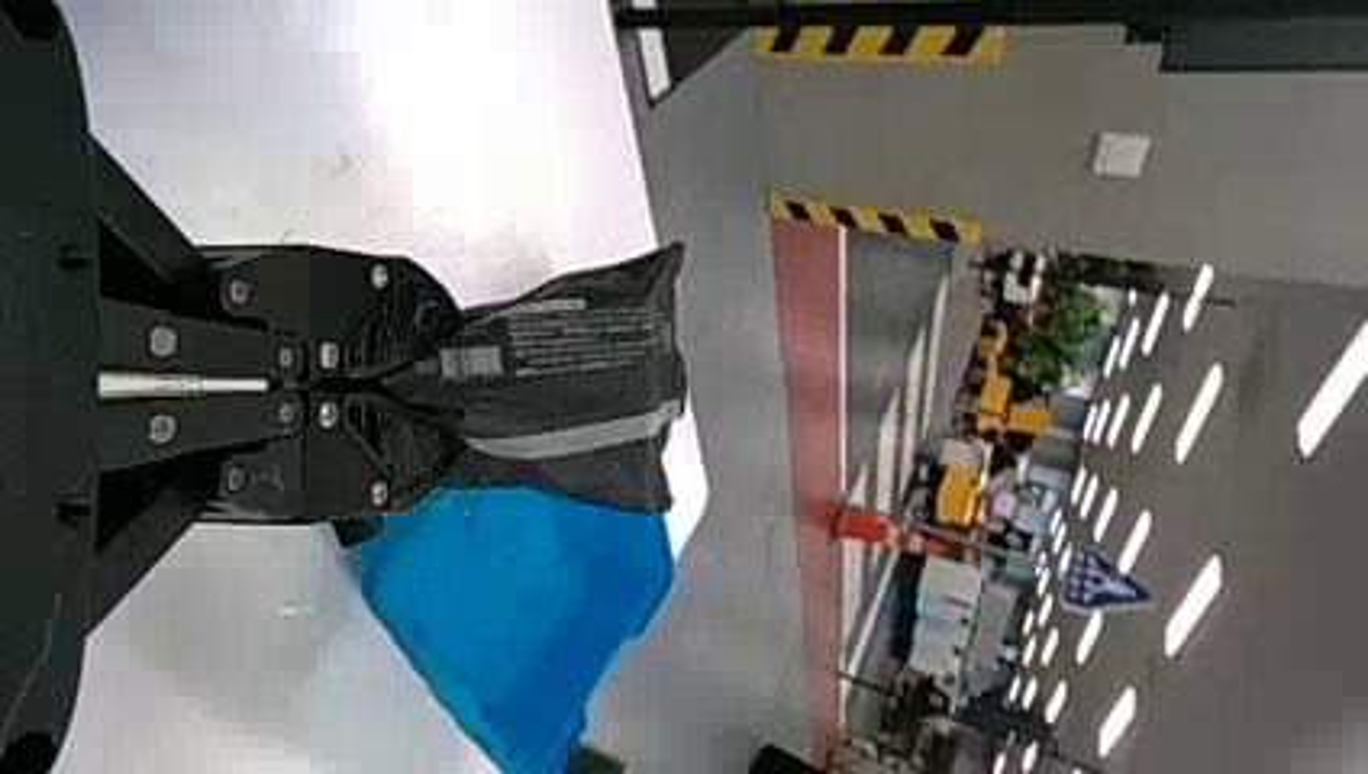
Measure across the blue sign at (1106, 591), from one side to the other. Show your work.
True size ≈ 31.5 cm
Edge pixels: (1106, 559), (1106, 611)
Size in pixels = 611 - 559 = 52 px
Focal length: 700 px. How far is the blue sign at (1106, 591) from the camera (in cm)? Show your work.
Depth = focal length * true size / size in pixels = 700 * 31.5 / 52 = 424.0 cm
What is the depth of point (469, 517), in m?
0.53
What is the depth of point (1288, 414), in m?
4.59
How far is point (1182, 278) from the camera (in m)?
7.29
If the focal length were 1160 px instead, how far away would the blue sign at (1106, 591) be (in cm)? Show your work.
Depth = focal length * true size / size in pixels = 1160 * 31.5 / 52 = 702.7 cm
